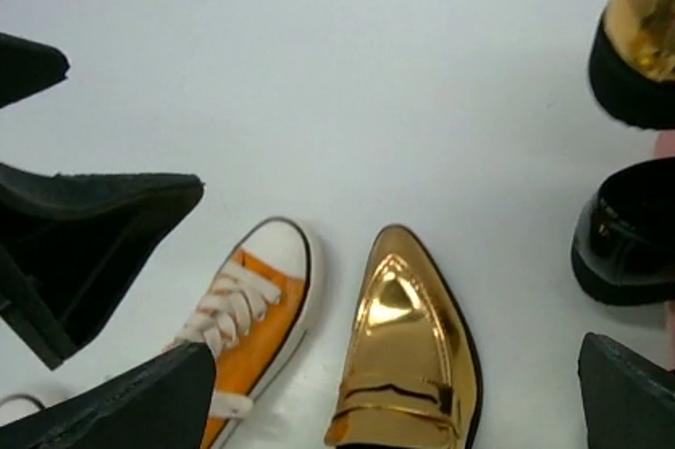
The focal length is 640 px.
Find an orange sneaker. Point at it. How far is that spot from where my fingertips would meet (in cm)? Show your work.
Where the fingertips would meet: at (393, 352), depth ≈ 14.9 cm
Orange sneaker: at (254, 314), depth ≈ 48.5 cm
Forward = object depth - fingertip depth = 48.5 - 14.9 = 33.6 cm
Right of the fingertips ≈ -11.8 cm
Down from the fingertips ≈ 1.5 cm
Straight-line distance = √(forward² + right² + down²) = √(33.6² + (-11.8)² + 1.5²) = 35.6 cm
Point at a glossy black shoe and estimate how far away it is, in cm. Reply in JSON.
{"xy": [648, 244], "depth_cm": 39.0}
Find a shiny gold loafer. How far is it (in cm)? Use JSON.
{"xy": [401, 433], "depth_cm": 40.0}
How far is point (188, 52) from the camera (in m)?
0.649
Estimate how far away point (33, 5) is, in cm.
71.0
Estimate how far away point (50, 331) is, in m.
0.201
